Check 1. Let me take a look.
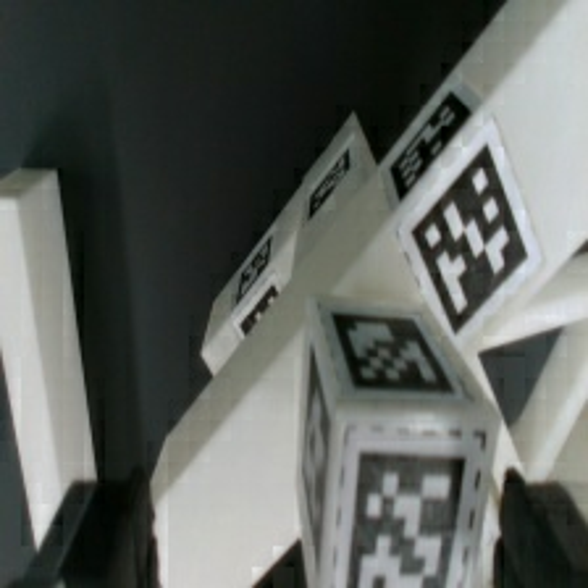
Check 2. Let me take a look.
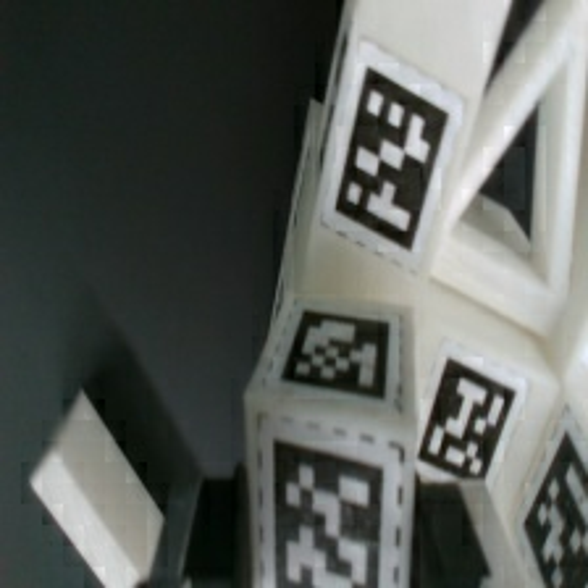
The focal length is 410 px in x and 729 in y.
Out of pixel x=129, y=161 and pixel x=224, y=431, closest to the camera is pixel x=129, y=161.
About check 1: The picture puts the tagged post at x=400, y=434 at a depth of 8 cm.
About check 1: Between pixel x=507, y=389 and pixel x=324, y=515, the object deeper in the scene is pixel x=507, y=389.
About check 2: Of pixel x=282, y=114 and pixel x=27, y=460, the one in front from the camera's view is pixel x=282, y=114.
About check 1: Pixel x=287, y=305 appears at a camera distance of 12 cm.
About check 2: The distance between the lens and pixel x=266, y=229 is 21 cm.
